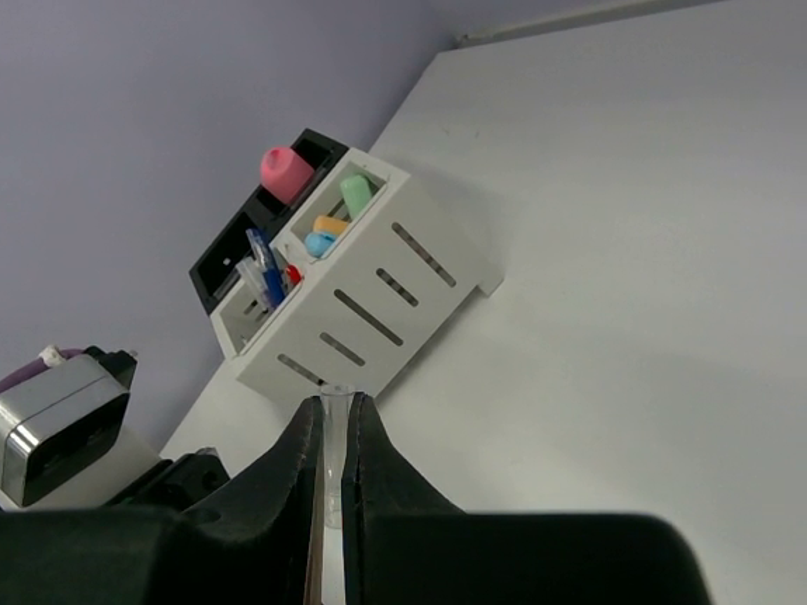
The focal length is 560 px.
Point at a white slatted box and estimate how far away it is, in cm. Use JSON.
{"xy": [396, 273], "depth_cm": 40.7}
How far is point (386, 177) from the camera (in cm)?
39.4
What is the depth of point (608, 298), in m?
0.378
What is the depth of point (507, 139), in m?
0.548
